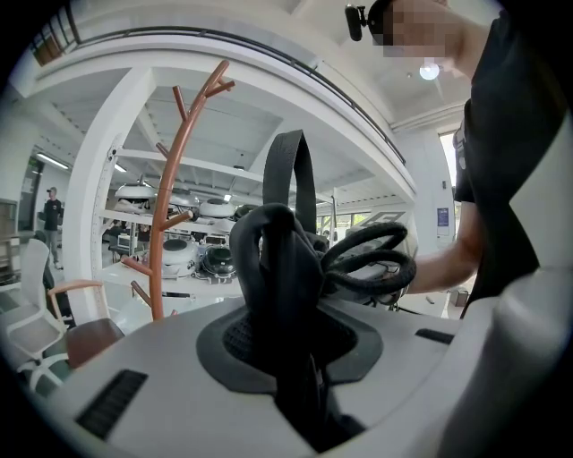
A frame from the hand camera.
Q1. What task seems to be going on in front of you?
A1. Someone seems to be handling a bundle of black cord at a pale table, perhaps to tidy or pack it, though the exact goal isn't clear.

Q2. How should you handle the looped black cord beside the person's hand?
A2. Grip the bundle gently around its loops so that it doesn't come undone or snag.

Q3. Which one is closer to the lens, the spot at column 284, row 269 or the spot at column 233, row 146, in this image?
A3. the spot at column 284, row 269

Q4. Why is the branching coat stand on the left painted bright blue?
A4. It isn't blue; the branching stand is a reddish-brown colour.

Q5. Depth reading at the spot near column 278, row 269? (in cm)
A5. 8.5 cm

